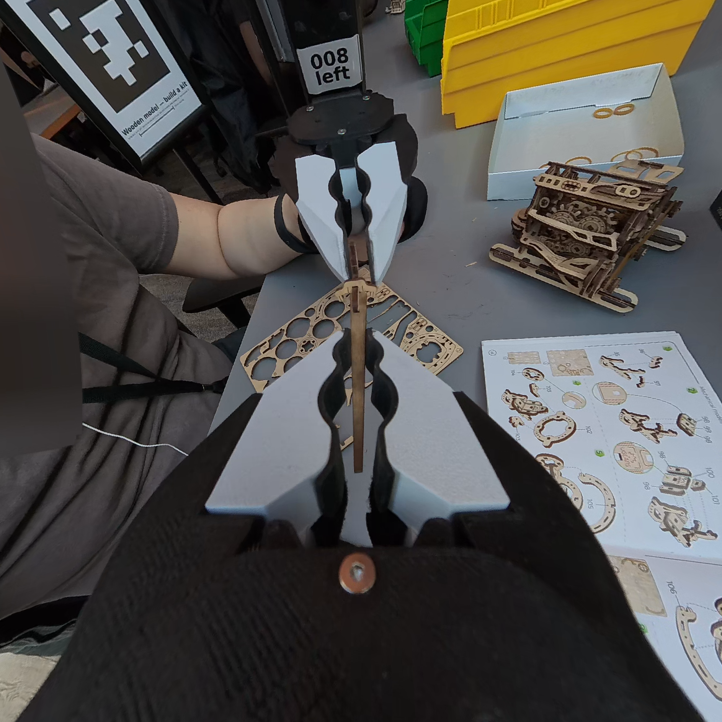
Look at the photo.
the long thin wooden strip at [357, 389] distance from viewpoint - 14.4 cm.
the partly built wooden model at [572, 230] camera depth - 24.5 cm.
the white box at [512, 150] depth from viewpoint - 40.3 cm.
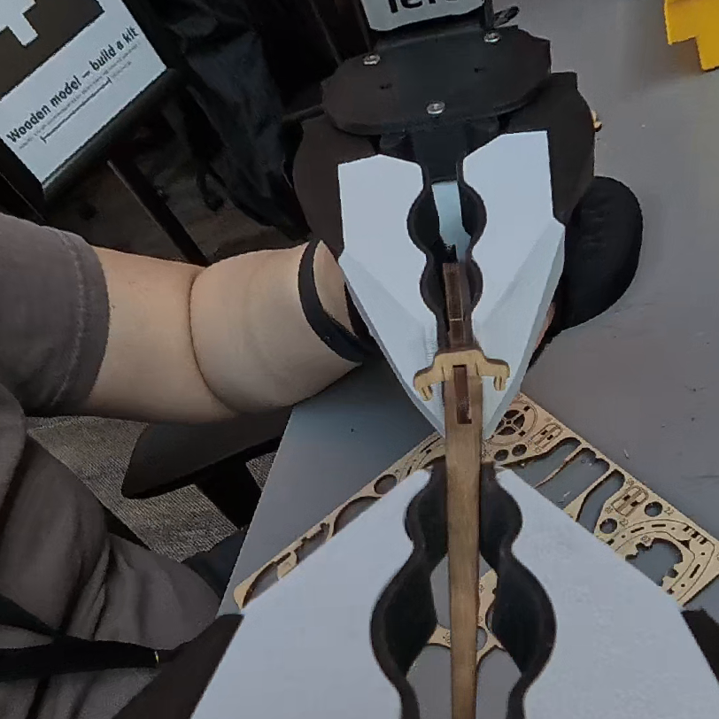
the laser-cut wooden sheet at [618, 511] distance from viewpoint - 28.8 cm.
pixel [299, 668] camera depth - 8.2 cm.
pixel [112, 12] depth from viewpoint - 89.1 cm.
